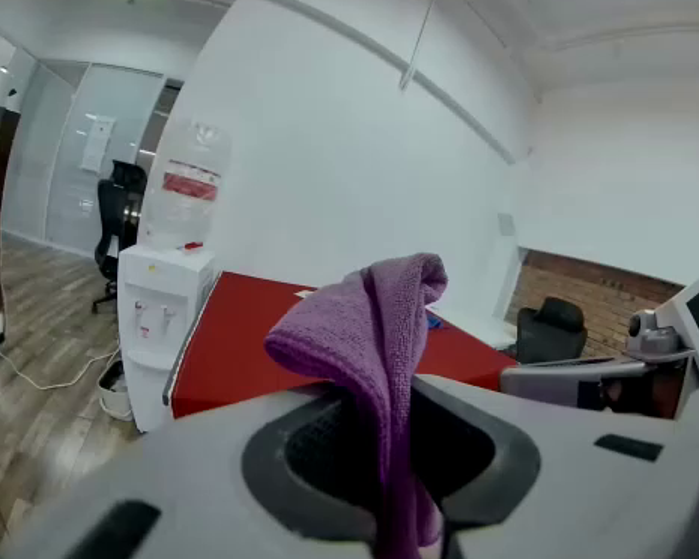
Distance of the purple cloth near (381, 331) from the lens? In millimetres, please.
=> about 98 mm
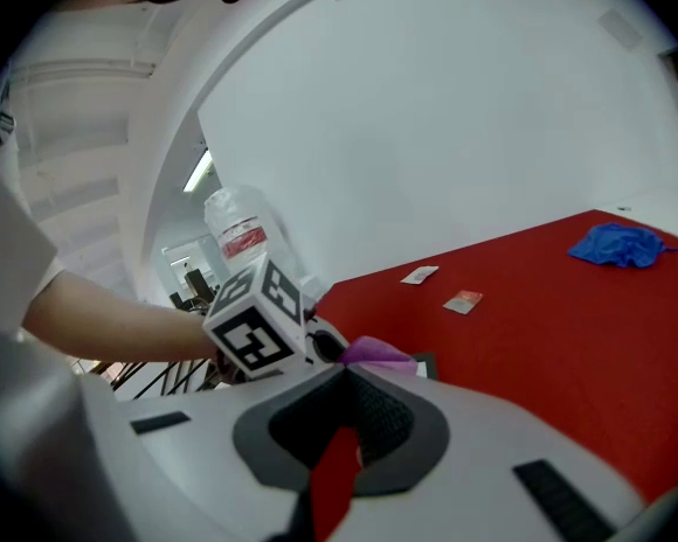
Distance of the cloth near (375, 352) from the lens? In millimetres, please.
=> about 210 mm
